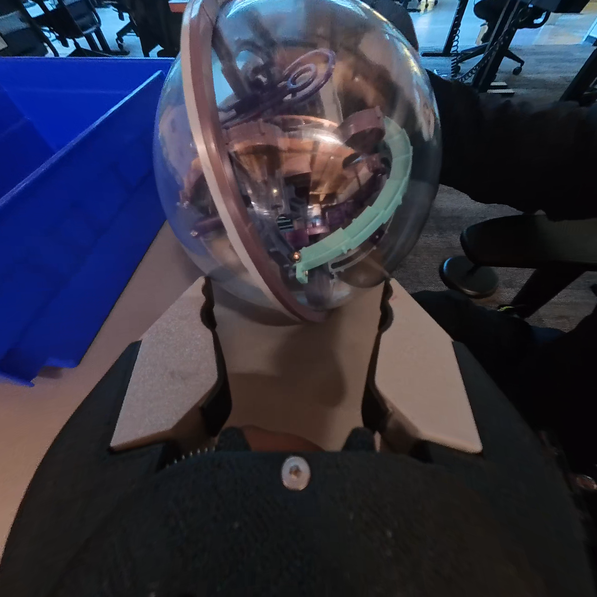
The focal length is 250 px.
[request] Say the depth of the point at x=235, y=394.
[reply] approximately 168 mm
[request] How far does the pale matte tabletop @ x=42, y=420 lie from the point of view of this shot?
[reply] approximately 161 mm
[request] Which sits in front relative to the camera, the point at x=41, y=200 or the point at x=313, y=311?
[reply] the point at x=313, y=311
